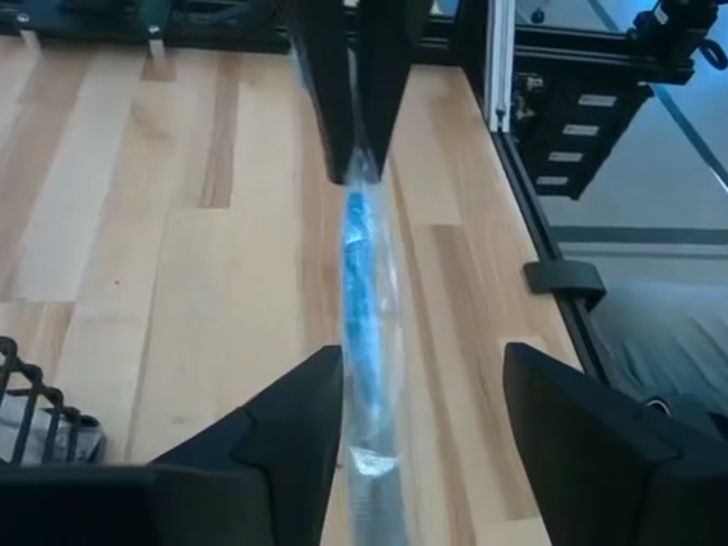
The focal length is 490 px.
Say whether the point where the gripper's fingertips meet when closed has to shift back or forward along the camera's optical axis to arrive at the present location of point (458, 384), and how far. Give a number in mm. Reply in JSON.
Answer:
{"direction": "forward", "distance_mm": 192}

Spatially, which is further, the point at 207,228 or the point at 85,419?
the point at 207,228

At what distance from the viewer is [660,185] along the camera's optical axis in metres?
1.832

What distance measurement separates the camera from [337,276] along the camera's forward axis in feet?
1.117

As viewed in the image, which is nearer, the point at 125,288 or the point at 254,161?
the point at 125,288

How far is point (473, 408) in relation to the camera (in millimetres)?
293

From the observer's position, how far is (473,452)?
27.6 centimetres

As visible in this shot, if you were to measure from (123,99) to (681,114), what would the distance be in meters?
2.460

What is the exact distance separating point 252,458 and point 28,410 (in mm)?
172

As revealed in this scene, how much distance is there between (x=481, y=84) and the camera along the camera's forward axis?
0.498m

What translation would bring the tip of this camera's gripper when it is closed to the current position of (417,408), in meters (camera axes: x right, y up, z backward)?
(0.018, -0.060, -0.180)

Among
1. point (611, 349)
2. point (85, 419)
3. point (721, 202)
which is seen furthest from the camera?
point (721, 202)

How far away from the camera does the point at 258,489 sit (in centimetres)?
5.4

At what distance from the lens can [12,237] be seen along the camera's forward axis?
0.330 meters

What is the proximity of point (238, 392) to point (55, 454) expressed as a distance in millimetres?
92

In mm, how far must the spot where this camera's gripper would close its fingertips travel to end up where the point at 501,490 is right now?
195

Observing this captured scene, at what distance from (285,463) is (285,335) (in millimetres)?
248

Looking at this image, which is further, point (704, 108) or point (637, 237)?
point (704, 108)

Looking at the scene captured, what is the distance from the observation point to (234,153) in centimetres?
40.3

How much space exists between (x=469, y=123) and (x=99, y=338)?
36.1 cm

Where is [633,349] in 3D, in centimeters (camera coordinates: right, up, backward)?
(36.8, -10.5, -65.2)

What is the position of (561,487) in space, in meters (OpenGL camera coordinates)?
(0.033, -0.035, -0.079)

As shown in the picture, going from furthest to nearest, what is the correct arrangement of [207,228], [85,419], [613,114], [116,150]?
[613,114] > [116,150] > [207,228] > [85,419]

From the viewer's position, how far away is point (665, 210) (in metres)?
1.748

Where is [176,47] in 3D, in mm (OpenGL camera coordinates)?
(-182, 219, -485)

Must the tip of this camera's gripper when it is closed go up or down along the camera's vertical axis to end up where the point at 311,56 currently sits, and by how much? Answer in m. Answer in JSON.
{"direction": "up", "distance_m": 0.074}

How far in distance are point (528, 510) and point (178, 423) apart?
0.642ft
